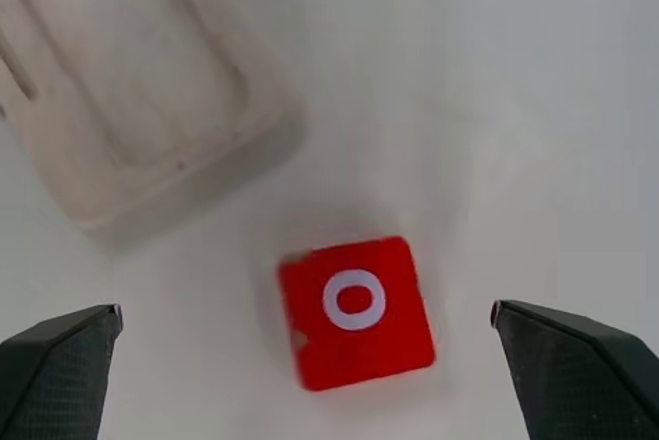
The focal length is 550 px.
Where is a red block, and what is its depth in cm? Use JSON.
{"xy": [353, 304], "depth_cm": 12.9}
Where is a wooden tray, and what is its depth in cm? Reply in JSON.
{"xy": [128, 78], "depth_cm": 15.1}
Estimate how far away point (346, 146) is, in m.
0.156
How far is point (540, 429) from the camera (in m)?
0.088
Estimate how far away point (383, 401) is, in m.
0.142
